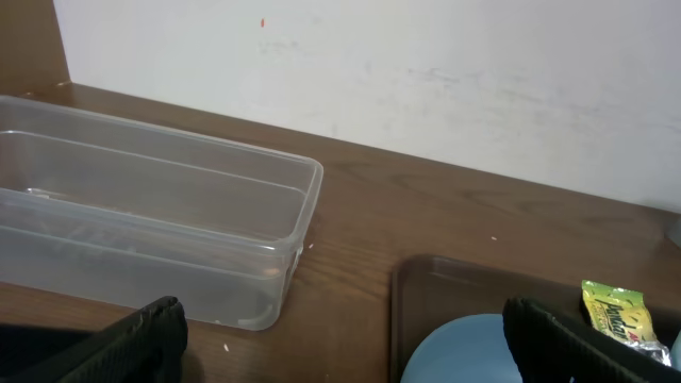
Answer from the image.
Question: Tell me how far into the scene the point at (x=342, y=330) sits, measured from the camera. Measure in inches.
Answer: 11.3

Question: Tell me how far into the scene the point at (x=547, y=61) sits, measured from the camera. Measure in inches.
Answer: 20.5

Question: Tell me how far into the scene the point at (x=452, y=318) sits, measured from the camera. Measure in inches.
Answer: 12.6

Question: Tell me how far into the scene the point at (x=140, y=263) sits, measured from the camera. Measure in inches.
Answer: 9.5

Question: Tell me how far into the scene the point at (x=601, y=202) sits, measured from the camera. Measure in inches.
Answer: 23.4

Question: Tell me how far into the scene the point at (x=52, y=288) sits, measured from the camera. Measure in inches.
Answer: 10.5

Question: What's the camera's distance to the point at (x=206, y=283) (inches)?
Answer: 9.8

